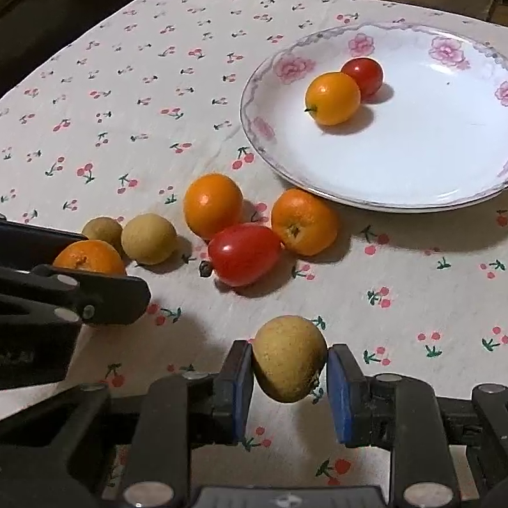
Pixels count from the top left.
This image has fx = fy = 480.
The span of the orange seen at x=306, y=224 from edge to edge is 0.034 m.
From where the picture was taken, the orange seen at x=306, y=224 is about 0.231 m away.
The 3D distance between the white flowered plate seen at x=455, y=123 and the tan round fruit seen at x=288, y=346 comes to 0.215 m.
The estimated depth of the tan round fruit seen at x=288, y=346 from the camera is 0.137 m.
